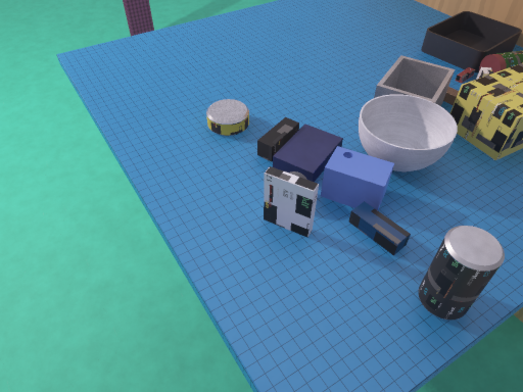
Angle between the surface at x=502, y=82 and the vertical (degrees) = 90
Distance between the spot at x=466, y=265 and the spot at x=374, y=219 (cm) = 18
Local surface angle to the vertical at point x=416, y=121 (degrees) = 25
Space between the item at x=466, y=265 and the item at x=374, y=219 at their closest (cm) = 6
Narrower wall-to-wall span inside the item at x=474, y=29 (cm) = 15
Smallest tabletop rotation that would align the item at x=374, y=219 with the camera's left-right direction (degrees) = 49
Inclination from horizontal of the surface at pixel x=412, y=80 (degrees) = 90
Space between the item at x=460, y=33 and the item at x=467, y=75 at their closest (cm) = 1
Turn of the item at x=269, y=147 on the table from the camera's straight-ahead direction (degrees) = 36
